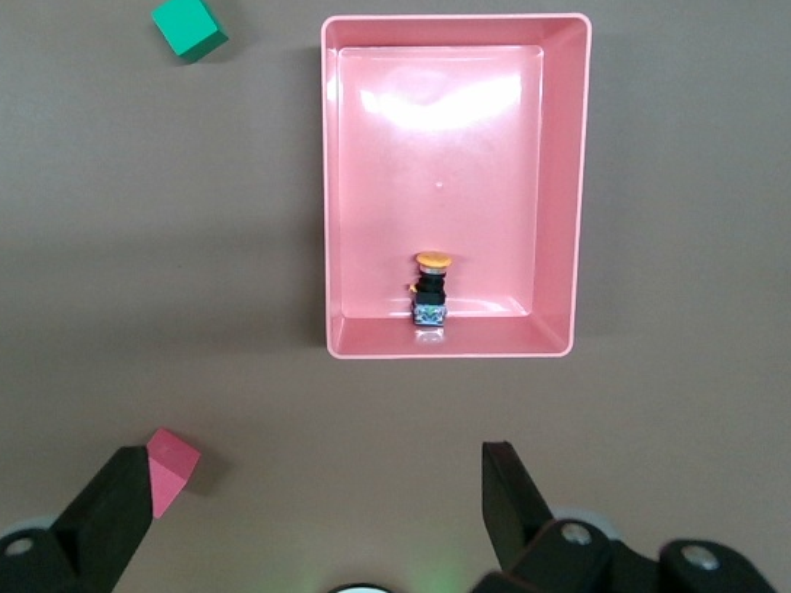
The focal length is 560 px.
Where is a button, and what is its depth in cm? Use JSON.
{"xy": [432, 289], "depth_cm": 61.3}
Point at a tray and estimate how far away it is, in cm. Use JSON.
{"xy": [454, 29], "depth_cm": 53.3}
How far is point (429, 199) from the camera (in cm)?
62.2
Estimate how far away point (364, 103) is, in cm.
60.3
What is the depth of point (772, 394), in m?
0.657
